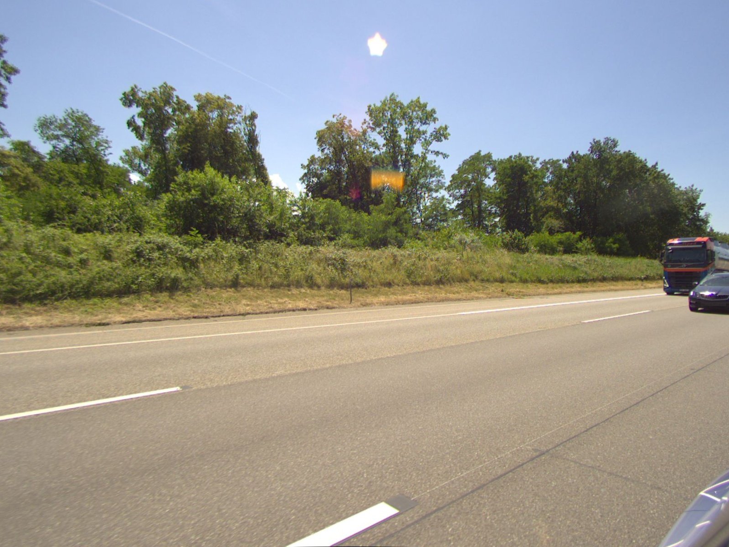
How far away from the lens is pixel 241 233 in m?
21.6

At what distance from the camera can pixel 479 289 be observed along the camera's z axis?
81.6ft

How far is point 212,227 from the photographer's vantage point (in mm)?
19571

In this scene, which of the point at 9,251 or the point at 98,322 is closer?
the point at 98,322

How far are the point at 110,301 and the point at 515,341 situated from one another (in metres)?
11.3

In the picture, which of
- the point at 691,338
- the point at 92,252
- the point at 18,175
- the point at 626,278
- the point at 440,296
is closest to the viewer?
the point at 691,338

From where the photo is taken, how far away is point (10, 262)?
1279 cm

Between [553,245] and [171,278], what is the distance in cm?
6054

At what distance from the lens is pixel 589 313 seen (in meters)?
15.4

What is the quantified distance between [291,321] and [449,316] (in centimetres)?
507

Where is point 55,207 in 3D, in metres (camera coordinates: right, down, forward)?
(-15.56, -3.22, 22.32)

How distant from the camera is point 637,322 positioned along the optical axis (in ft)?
42.0

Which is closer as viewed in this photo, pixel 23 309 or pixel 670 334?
pixel 670 334

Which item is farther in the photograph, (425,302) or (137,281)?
(425,302)

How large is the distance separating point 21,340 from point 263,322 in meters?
5.50

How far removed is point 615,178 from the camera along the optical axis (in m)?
67.4

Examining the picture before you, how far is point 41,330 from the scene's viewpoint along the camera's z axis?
34.6ft

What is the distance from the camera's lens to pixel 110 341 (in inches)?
366

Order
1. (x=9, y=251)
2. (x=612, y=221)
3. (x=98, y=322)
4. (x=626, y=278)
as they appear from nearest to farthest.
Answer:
(x=98, y=322) < (x=9, y=251) < (x=626, y=278) < (x=612, y=221)

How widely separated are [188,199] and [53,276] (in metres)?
7.38

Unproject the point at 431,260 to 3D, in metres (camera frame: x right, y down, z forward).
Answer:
(3.77, -0.74, 25.55)

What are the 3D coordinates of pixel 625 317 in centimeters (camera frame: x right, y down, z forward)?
(809, 130, 1432)

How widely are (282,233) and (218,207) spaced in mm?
3495
